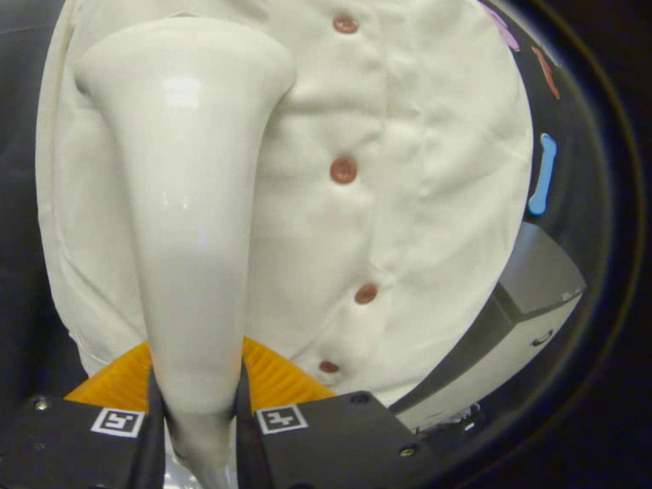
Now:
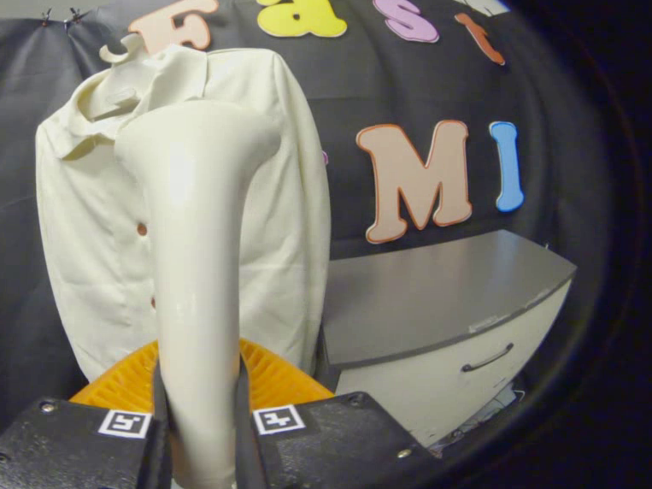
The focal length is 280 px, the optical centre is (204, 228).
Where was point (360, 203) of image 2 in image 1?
hidden
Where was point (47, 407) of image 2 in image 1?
on the gripper
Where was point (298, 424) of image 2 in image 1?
on the gripper
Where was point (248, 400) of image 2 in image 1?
on the gripper
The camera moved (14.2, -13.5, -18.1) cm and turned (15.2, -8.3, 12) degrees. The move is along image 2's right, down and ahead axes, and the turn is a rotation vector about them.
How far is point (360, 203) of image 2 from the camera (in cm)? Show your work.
Match in image 1: hidden, so can't triangulate
Estimated depth ~ 58.3 cm
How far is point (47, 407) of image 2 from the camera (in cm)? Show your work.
Match in image 1: it moves with the camera, so can't triangulate
Estimated depth ~ 5.9 cm
